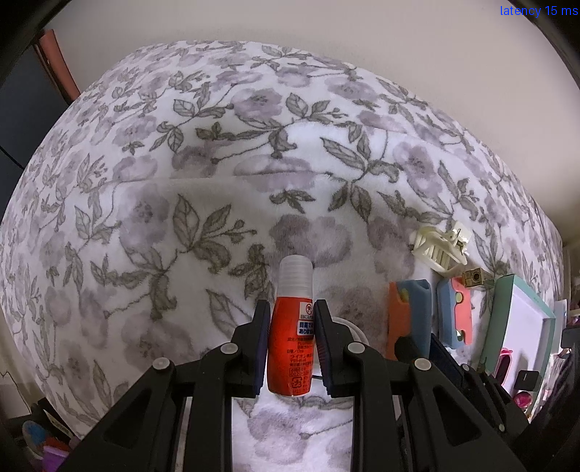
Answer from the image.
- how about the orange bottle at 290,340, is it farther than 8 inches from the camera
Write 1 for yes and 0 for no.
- 0
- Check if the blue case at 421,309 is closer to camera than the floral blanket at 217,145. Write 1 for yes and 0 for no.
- 1
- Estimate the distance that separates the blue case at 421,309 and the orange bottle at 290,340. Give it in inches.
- roughly 4.1 inches
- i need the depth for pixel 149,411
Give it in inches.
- roughly 1.7 inches
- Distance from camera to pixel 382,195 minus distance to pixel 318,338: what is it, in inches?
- roughly 4.1 inches
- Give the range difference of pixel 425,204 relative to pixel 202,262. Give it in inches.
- roughly 1.2 inches
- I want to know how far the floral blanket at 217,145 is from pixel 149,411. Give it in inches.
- roughly 9.0 inches
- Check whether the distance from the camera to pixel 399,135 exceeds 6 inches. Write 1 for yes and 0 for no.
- 1
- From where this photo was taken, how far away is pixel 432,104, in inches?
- roughly 10.4 inches
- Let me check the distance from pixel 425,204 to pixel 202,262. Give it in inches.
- roughly 9.0 inches
